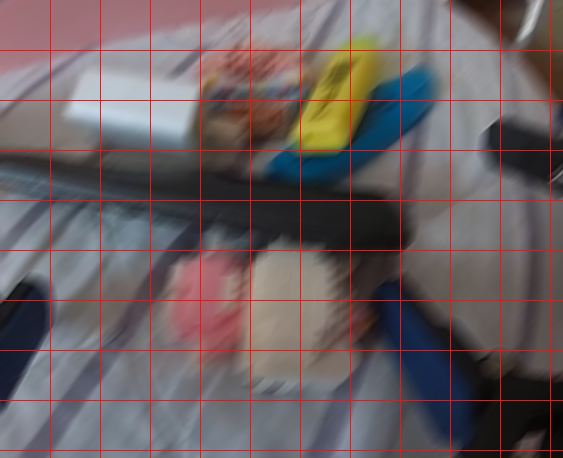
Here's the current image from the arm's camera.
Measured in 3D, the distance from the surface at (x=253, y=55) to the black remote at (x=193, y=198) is 3.8 in.
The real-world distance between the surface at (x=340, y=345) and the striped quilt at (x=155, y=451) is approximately 2.2 in.
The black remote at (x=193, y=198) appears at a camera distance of 4.2 in.
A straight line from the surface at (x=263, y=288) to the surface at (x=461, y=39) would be 9.5 in long.
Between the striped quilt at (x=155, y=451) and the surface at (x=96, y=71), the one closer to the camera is the striped quilt at (x=155, y=451).
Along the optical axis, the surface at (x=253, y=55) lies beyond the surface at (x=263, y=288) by 2.6 in.
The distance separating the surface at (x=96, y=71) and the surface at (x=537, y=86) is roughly 10.6 in.
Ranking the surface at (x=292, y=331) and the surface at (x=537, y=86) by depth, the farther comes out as the surface at (x=537, y=86).
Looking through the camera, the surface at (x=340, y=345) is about 4.0 in away.
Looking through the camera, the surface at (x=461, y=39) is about 9.4 in away.
